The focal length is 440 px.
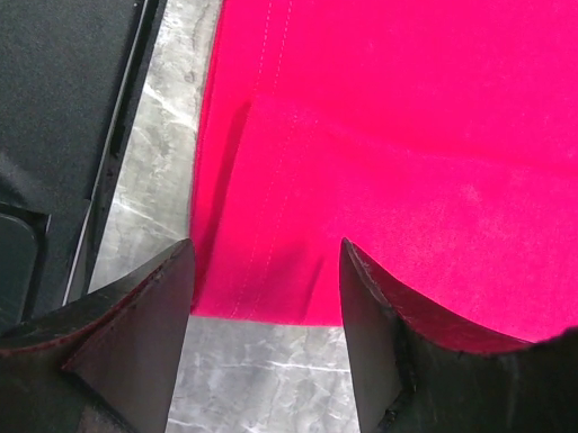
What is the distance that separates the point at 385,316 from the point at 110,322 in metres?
0.05

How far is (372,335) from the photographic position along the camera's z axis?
93 millimetres

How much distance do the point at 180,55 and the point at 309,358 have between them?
134 millimetres

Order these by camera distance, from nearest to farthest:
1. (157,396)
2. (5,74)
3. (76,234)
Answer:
(157,396) < (5,74) < (76,234)

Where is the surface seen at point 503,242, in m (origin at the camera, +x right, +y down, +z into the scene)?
(0.093, 0.011, 0.193)

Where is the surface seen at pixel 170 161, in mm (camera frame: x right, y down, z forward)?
(-41, -19, 154)

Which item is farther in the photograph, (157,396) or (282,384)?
(282,384)

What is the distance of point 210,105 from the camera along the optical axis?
14.9 cm

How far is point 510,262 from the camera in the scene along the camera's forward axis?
0.648 ft

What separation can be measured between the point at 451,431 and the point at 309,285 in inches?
4.80

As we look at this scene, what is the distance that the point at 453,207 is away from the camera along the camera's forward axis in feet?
0.60

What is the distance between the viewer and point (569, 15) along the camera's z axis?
167mm

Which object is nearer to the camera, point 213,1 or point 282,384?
point 213,1

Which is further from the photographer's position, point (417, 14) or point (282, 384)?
point (282, 384)

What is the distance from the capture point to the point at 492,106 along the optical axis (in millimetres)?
173

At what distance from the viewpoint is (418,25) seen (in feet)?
0.51

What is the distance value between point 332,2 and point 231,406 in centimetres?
16.8

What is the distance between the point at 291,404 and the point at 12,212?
13.9 centimetres

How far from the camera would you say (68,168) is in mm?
145

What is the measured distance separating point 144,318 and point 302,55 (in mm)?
101

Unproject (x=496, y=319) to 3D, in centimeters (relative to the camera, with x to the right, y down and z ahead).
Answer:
(9.4, 4.7, 20.4)

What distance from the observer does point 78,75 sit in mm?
136

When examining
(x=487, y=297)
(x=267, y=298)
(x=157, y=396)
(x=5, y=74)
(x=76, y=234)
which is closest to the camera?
(x=157, y=396)
